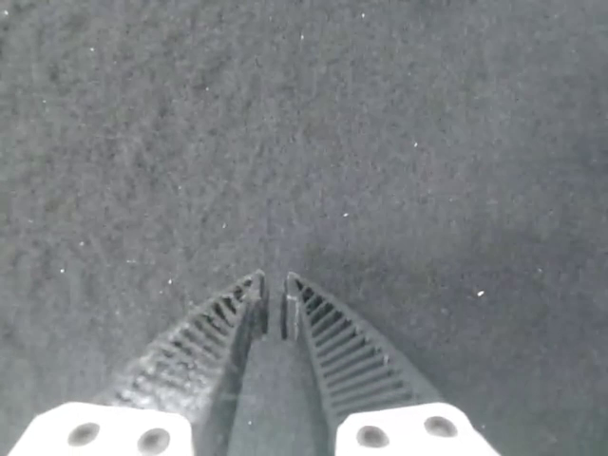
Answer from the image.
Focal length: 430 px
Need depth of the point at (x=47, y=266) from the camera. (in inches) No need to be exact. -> 6 inches
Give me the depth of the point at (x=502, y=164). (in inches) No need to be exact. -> 5 inches
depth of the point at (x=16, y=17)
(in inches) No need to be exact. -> 6 inches
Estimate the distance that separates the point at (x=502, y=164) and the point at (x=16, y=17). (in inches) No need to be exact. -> 7 inches
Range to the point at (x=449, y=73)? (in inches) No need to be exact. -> 5 inches
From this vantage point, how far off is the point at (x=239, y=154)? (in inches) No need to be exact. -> 6 inches
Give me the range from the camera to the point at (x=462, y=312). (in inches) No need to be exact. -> 5 inches
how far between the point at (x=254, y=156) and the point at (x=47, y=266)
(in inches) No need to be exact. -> 3 inches
